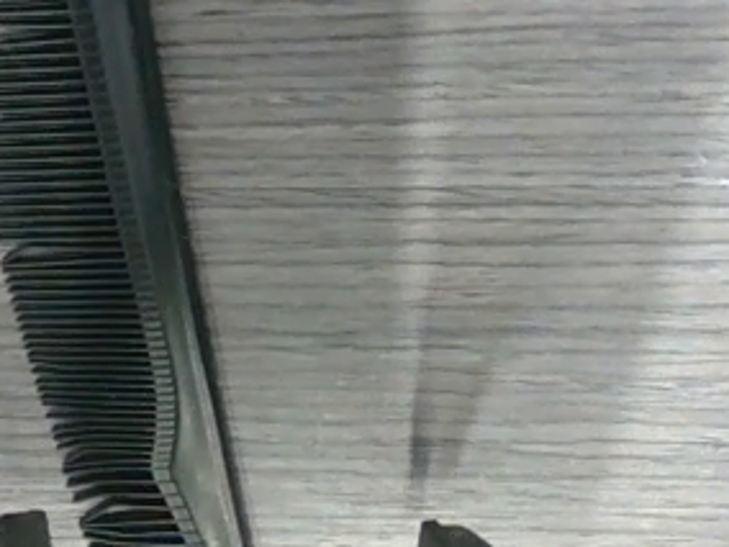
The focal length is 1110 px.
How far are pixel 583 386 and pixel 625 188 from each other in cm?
2.9

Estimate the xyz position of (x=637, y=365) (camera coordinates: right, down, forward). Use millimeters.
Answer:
(34, 12, 142)

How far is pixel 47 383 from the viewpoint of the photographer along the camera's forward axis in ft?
0.466

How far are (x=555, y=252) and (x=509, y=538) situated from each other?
50 millimetres

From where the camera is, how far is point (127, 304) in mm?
133

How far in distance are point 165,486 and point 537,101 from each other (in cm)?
7.3

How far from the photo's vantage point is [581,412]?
5.78 inches

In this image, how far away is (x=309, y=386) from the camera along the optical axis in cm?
14.4

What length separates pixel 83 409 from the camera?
0.145 meters

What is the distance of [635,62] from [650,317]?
1.32 inches

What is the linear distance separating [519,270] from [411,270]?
0.013 m

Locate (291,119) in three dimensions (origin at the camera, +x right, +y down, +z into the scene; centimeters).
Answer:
(-0.8, -1.6, 12.2)

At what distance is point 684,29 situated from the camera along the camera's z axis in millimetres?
117

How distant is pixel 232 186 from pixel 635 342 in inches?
2.10

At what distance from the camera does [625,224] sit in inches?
5.11

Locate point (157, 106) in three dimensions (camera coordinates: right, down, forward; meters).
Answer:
(-0.022, -0.017, 0.118)

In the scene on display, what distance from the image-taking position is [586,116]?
0.122 metres

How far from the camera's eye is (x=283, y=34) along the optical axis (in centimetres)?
11.6
